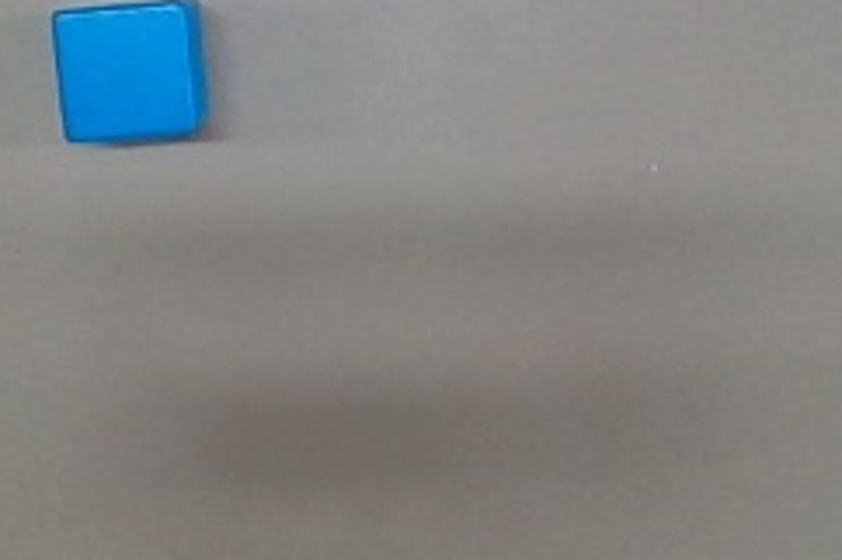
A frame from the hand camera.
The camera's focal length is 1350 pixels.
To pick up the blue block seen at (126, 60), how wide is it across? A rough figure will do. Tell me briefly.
About 5 centimetres.
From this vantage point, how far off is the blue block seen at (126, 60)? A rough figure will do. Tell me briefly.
50 centimetres.
